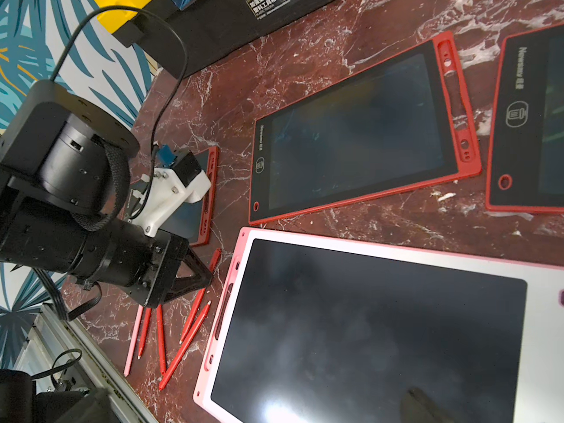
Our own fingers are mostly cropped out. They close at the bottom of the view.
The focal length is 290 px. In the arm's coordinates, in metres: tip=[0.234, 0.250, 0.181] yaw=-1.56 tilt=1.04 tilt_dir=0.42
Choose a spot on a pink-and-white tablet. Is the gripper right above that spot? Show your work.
Pink-and-white tablet: pixel (345, 322)
Going straight down, the gripper lands at: (380, 394)
Offset right in the picture ≈ -0.019 m
Offset up in the picture ≈ 0.051 m
Picture right, in the arm's axes = (cos(yaw), sin(yaw)) = (cos(-1.56), sin(-1.56)) = (0.011, -1.000)
Picture up, in the arm's axes = (-sin(yaw), cos(yaw)) = (1.000, 0.011)
Move = offset right * picture right + offset up * picture up = -0.019 * (0.011, -1.000) + 0.051 * (1.000, 0.011) = (0.051, 0.020) m
New position = tip + move = (0.234, 0.250) + (0.051, 0.020) = (0.285, 0.270) m
Distance to move = sqrt(0.051^2 + 0.020^2) = 0.055 m
Lined up (within 0.02 m)? 0.055 >= 0.02, so no
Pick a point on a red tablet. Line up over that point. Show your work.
Red tablet: pixel (380, 136)
Going straight down, the gripper lands at: (380, 394)
Offset right in the picture ≈ 0.038 m
Offset up in the picture ≈ 0.209 m
Picture right, in the arm's axes = (cos(yaw), sin(yaw)) = (cos(-1.56), sin(-1.56)) = (0.011, -1.000)
Picture up, in the arm's axes = (-sin(yaw), cos(yaw)) = (1.000, 0.011)
Move = offset right * picture right + offset up * picture up = 0.038 * (0.011, -1.000) + 0.209 * (1.000, 0.011) = (0.209, -0.036) m
New position = tip + move = (0.234, 0.250) + (0.209, -0.036) = (0.443, 0.214) m
Distance to move = sqrt(0.209^2 + (-0.036)^2) = 0.212 m
Already lined up (within 0.02 m)? 0.212 >= 0.02, so no
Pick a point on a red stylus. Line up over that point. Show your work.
Red stylus: pixel (161, 325)
Going straight down, the gripper lands at: (380, 394)
Offset right in the picture ≈ -0.263 m
Offset up in the picture ≈ 0.072 m
Picture right, in the arm's axes = (cos(yaw), sin(yaw)) = (cos(-1.56), sin(-1.56)) = (0.011, -1.000)
Picture up, in the arm's axes = (-sin(yaw), cos(yaw)) = (1.000, 0.011)
Move = offset right * picture right + offset up * picture up = -0.263 * (0.011, -1.000) + 0.072 * (1.000, 0.011) = (0.069, 0.264) m
New position = tip + move = (0.234, 0.250) + (0.069, 0.264) = (0.303, 0.514) m
Distance to move = sqrt(0.069^2 + 0.264^2) = 0.273 m
Already lined up (within 0.02 m)? 0.273 >= 0.02, so no
